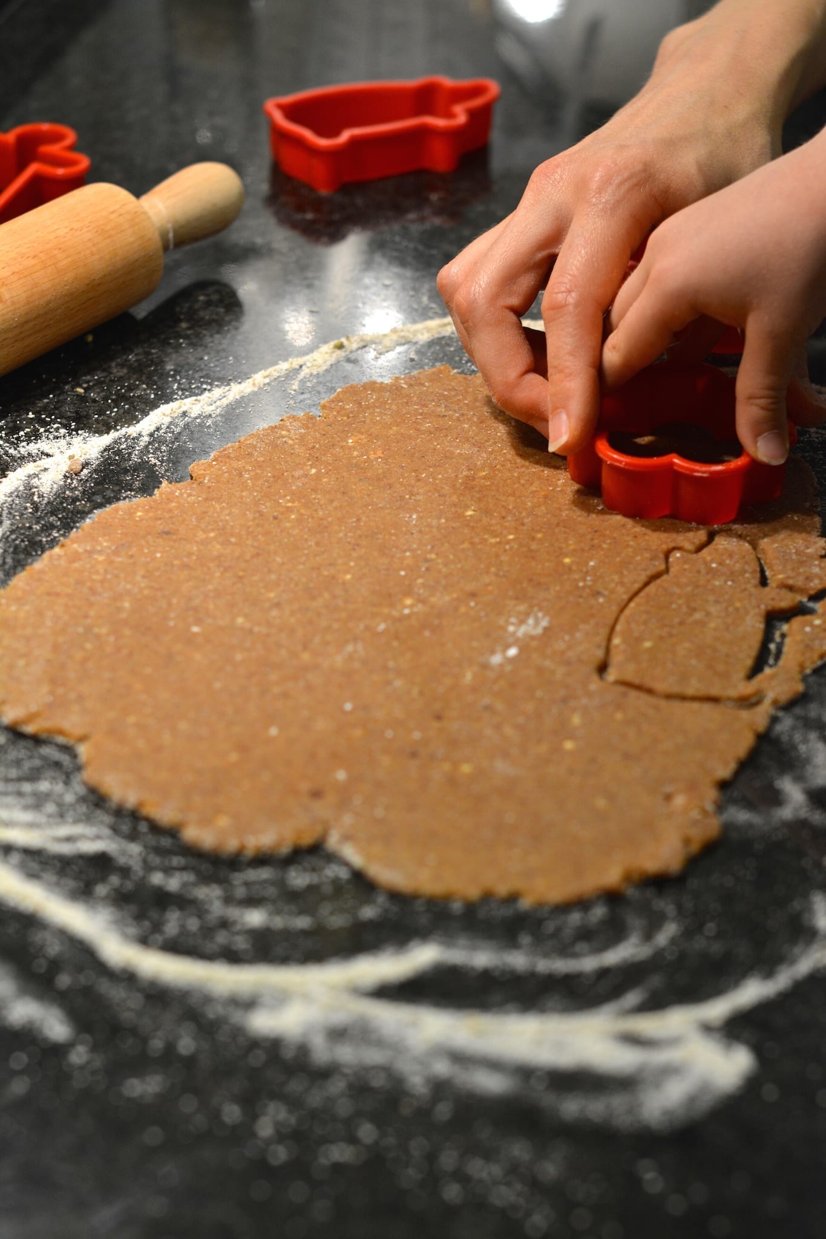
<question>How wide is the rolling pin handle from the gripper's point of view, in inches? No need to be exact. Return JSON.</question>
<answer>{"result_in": 1}</answer>
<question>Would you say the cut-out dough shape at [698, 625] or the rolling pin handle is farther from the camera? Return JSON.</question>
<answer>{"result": "rolling pin handle"}</answer>
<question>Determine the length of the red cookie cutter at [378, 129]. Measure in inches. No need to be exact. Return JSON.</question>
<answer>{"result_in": 4}</answer>
